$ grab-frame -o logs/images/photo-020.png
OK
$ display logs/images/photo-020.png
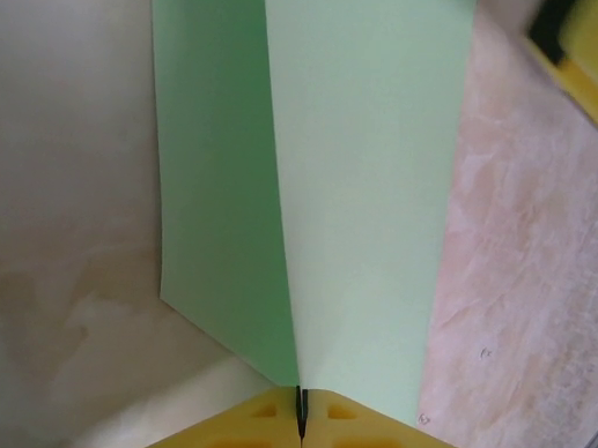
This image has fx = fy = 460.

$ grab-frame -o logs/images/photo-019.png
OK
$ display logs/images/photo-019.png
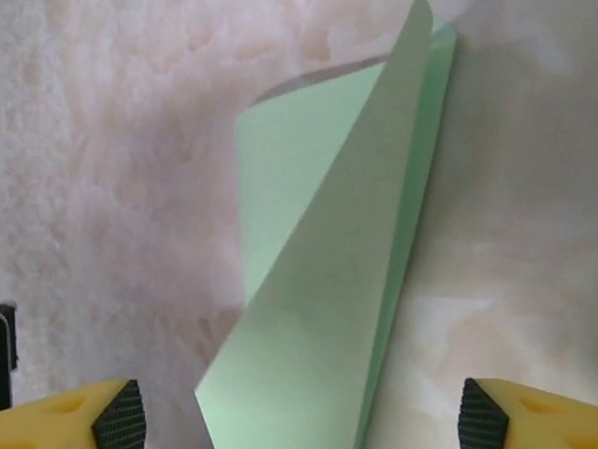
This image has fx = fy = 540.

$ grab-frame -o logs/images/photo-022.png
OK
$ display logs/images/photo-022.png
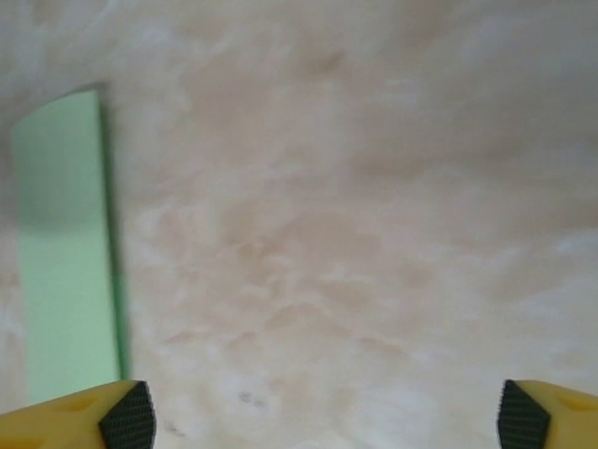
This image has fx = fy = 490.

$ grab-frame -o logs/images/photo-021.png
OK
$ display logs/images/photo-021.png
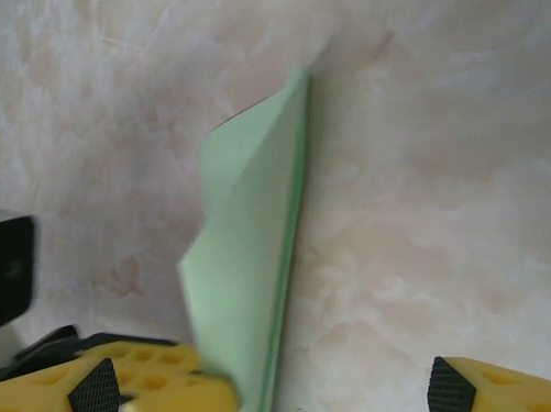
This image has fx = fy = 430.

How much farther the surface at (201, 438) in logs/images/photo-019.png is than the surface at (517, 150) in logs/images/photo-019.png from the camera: 10.9 cm.
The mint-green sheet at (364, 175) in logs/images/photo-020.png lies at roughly 12.1 cm from the camera.
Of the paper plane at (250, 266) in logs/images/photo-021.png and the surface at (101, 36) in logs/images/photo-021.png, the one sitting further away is the surface at (101, 36) in logs/images/photo-021.png.
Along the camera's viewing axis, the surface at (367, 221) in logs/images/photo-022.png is 19.3 cm out.
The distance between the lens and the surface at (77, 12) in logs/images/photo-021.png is 33.4 cm.
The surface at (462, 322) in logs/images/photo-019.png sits 12.1 cm from the camera.
